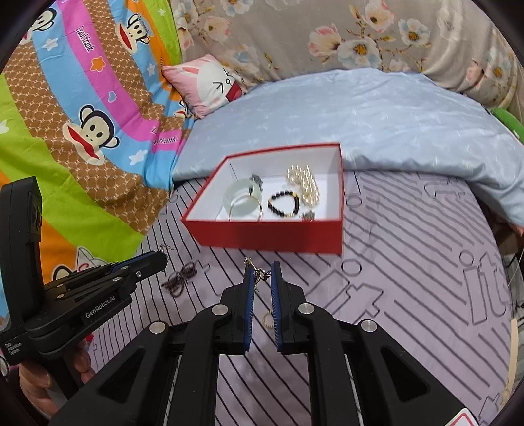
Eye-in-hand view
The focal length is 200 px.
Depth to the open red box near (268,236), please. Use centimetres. about 26 cm
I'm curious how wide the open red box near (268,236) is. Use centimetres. about 25 cm
